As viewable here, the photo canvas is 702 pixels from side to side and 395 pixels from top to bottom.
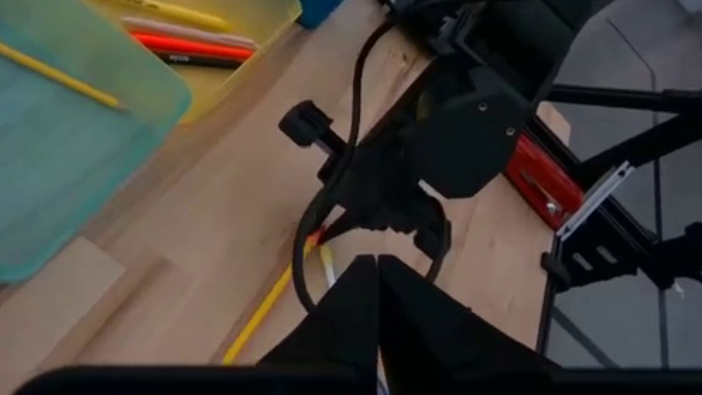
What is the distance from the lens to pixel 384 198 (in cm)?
32.4

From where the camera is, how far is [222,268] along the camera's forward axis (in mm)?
381

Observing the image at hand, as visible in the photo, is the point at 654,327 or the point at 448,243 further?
the point at 654,327

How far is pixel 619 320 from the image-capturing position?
7.883 feet

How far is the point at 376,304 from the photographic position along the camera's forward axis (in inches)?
3.12

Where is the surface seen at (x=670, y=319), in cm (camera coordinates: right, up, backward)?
(188.3, -72.3, -272.0)

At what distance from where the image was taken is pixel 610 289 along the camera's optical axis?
97.52 inches

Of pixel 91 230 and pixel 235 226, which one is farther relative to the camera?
pixel 235 226

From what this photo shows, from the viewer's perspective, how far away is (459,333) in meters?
0.067

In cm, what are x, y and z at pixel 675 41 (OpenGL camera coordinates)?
(322.5, 155.1, -459.8)

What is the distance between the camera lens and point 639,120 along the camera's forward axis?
3.259 m

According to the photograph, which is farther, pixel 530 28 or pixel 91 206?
pixel 91 206

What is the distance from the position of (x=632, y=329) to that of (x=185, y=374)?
2912 millimetres

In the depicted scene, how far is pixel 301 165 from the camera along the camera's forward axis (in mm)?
476

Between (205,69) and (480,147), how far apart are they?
0.983ft

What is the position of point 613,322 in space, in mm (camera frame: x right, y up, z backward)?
(1346, -642, -2360)

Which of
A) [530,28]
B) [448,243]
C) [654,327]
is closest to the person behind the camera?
[530,28]

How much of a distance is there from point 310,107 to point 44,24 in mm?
222

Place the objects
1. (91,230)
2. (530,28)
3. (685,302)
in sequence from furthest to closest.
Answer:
(685,302) > (91,230) > (530,28)

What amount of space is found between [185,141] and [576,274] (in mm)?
762

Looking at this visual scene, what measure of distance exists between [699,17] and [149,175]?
6.627 metres

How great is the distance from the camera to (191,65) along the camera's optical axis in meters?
0.446

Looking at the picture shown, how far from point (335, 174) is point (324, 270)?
0.121 meters
